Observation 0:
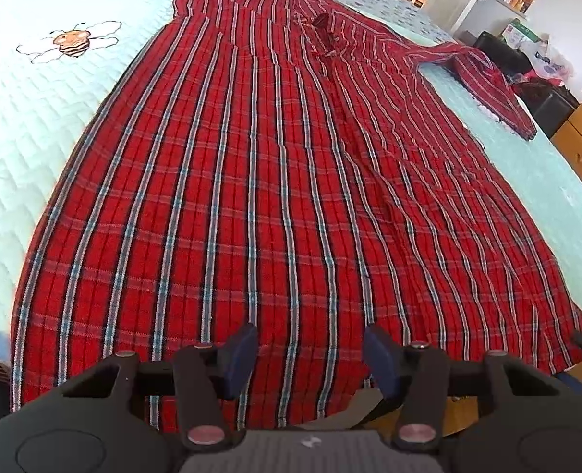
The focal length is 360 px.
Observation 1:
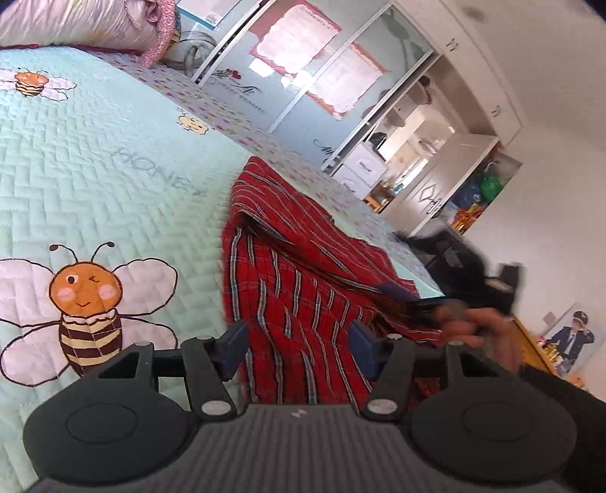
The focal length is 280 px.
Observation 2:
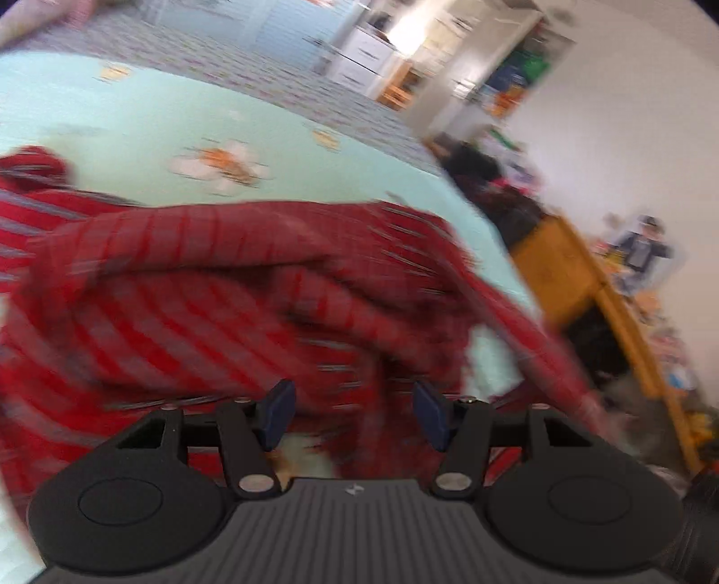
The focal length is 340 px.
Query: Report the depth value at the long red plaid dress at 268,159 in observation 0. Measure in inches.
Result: Its depth is about 11.0 in.
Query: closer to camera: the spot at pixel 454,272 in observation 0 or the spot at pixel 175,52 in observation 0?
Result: That would be the spot at pixel 454,272 in observation 0.
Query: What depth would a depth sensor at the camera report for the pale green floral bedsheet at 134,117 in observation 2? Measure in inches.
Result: Estimated at 16.1 in.
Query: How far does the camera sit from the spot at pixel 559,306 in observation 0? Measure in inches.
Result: Depth: 10.9 in.
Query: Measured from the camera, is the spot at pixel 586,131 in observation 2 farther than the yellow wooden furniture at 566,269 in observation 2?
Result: Yes
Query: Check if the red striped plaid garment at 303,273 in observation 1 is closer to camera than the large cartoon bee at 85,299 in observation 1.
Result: No
